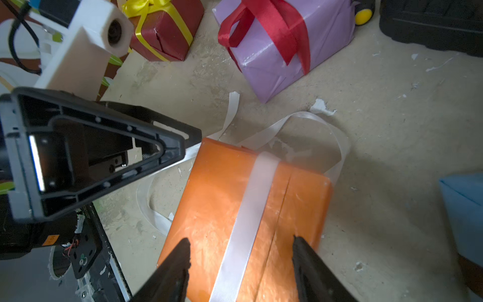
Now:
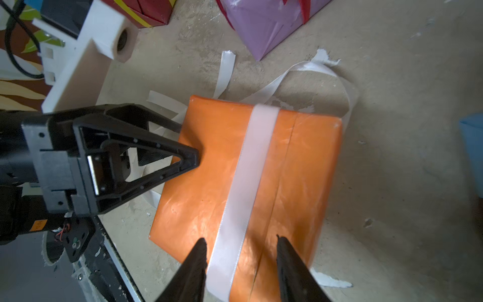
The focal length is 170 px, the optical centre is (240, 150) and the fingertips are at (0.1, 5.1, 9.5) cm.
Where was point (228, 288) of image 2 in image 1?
out of view
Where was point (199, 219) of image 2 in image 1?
[202, 254]
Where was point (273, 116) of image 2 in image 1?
[273, 167]
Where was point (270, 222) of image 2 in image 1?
[266, 265]
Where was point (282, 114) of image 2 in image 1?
[281, 167]
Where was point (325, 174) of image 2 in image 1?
[315, 226]
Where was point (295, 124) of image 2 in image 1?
[291, 178]
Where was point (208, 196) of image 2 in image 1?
[212, 233]
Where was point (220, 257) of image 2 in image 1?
[221, 292]
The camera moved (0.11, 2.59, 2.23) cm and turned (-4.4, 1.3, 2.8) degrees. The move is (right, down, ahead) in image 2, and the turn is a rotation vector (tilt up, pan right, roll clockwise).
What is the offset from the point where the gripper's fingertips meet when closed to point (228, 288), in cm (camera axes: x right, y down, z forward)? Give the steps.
Same point in image 1: out of view, so can't triangulate
Depth ~ 11.9 cm
Right of the camera ~ -0.8 cm
Down from the camera ~ 9.0 cm
Offset = (right, down, depth) - fingertips = (-0.8, 9.0, 11.9) - (0.1, 5.1, 9.5) = (-0.9, 3.9, 2.4) cm
Is that point where the fingertips would close? no
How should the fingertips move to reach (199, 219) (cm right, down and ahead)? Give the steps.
Same point in image 1: (202, 254)
Lens distortion: small, but non-square pixels can throw off triangulation
Depth ~ 13.9 cm
Right of the camera ~ -3.4 cm
Down from the camera ~ 5.3 cm
Offset = (right, down, depth) - fingertips = (-3.4, 5.3, 13.9) - (0.1, 5.1, 9.5) = (-3.5, 0.2, 4.4) cm
Is that point where the fingertips would close? no
